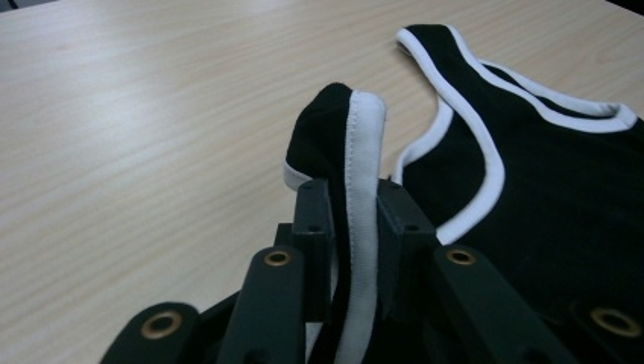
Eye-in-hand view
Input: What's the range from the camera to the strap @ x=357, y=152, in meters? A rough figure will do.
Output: 0.09 m
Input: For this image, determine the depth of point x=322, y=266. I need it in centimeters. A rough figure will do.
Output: 8 cm
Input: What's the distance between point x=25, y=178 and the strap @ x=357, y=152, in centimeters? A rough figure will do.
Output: 21 cm
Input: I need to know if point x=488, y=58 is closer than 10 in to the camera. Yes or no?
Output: no
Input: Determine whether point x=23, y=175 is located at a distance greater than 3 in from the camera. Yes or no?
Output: yes
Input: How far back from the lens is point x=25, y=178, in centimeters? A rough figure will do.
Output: 19 cm
